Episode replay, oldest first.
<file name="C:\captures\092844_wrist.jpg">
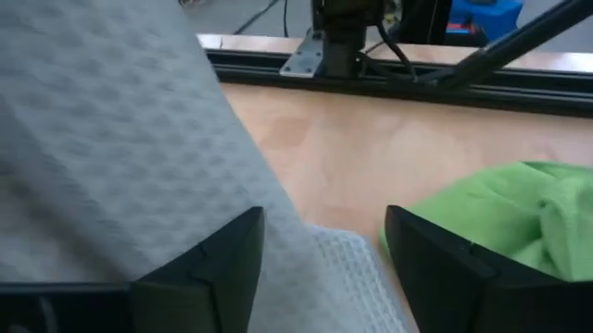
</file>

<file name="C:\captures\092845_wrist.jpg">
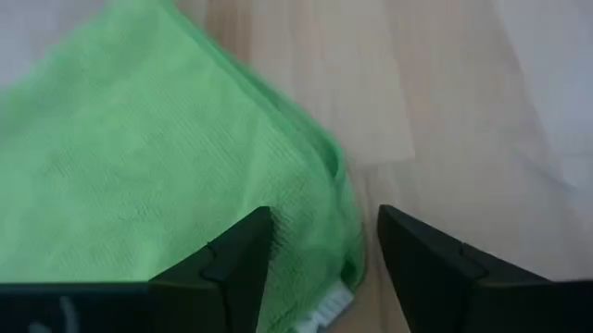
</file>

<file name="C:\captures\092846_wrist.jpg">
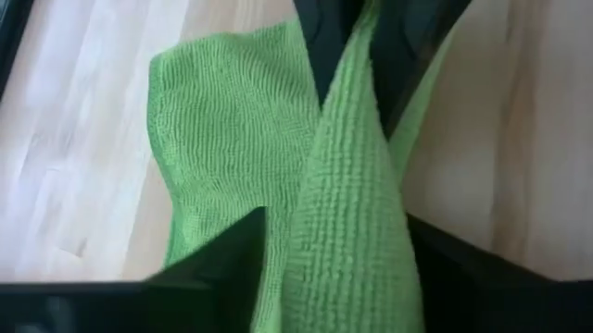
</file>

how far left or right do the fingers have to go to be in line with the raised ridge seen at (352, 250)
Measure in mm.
Just about 2 mm right.
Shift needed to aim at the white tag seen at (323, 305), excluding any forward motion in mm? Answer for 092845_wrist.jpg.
I'd say 1 mm left and 25 mm down.
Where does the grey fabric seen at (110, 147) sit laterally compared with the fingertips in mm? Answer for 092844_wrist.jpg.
Best guess: 66 mm left.
